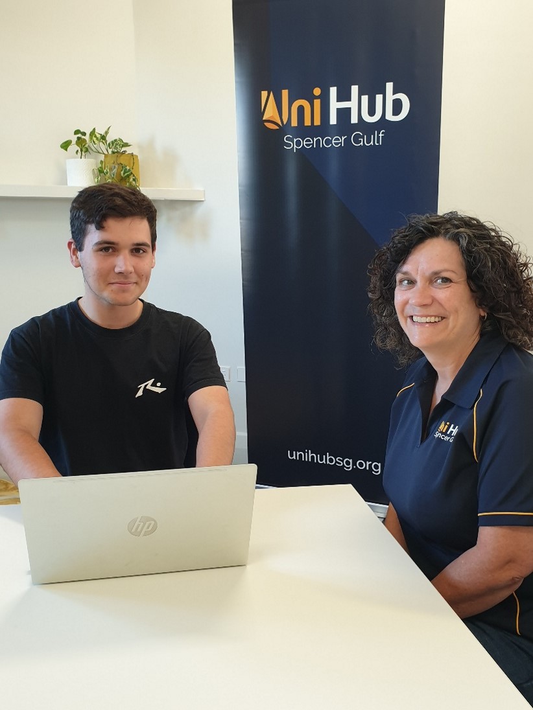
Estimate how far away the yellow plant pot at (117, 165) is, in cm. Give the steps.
Edges: (103, 167), (139, 167)
Actual span ≈ 18.1 cm
Apparent span = 139 - 103 = 36 px
Focal length ≈ 680 px
Depth = focal length · actual span / apparent span = 680 · 18.1 / 36 = 341.9 cm
